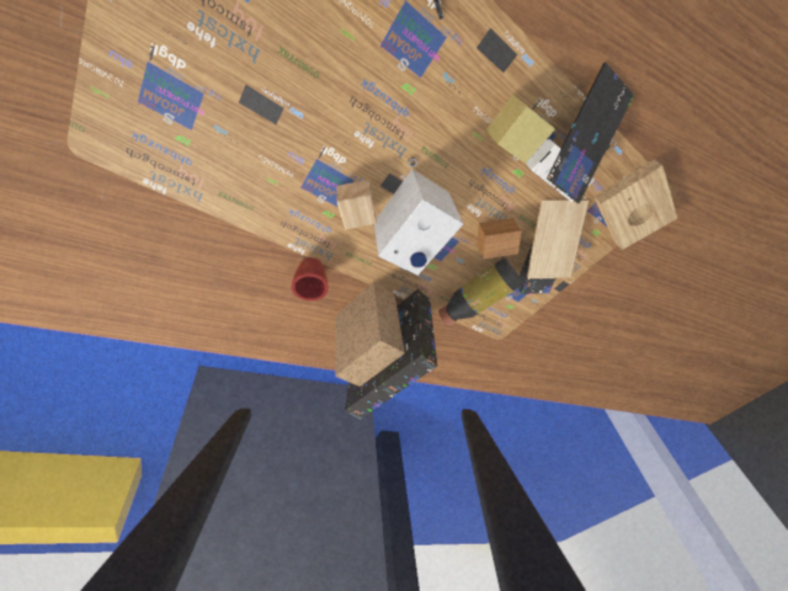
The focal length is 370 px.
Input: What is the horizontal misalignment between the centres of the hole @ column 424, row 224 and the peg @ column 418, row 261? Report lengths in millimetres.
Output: Roughly 47mm
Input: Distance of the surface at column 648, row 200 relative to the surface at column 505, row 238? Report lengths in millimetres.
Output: Roughly 194mm
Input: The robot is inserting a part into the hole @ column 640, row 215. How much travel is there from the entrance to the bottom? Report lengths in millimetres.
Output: Roughly 11mm
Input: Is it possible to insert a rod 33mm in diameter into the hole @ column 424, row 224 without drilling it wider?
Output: No
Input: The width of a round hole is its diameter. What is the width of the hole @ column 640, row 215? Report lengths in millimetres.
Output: Roughly 34mm
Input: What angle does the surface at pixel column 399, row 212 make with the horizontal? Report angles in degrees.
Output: Roughly 90°
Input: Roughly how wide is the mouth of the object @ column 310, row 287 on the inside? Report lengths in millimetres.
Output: Roughly 39mm
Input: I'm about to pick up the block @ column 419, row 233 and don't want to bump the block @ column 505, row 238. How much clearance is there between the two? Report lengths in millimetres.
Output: Roughly 65mm
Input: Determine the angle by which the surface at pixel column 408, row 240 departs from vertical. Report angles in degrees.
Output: Roughly 90°
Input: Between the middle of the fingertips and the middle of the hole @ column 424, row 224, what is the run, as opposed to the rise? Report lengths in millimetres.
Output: Roughly 139mm
